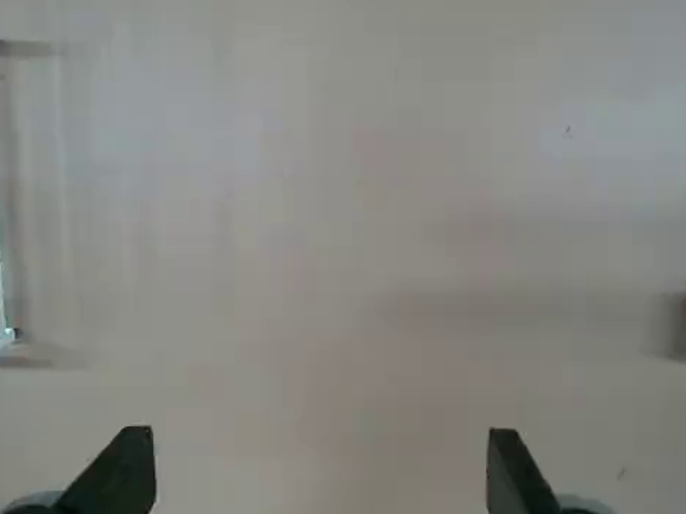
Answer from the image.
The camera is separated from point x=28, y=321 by 24.2 inches.
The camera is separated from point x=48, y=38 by 22.5 inches.
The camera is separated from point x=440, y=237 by 23.7 inches.
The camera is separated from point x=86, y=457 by 25.1 inches.
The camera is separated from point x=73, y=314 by 24.2 inches.
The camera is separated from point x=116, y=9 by 22.4 inches.
